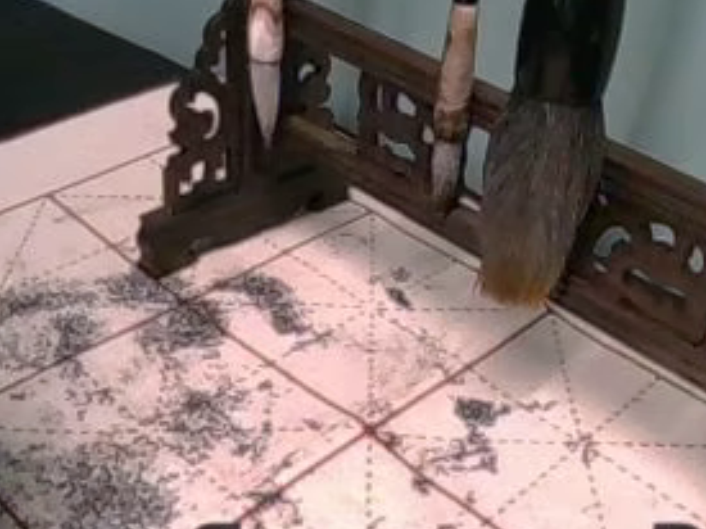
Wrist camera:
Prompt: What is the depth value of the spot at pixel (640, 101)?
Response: 0.395 m.

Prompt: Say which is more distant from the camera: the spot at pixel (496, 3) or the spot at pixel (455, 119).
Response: The spot at pixel (496, 3).

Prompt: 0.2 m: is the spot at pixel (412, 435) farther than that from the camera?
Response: Yes.

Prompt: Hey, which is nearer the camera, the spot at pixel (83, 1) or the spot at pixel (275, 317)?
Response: The spot at pixel (275, 317).

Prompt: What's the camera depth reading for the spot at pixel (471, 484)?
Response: 0.316 m.

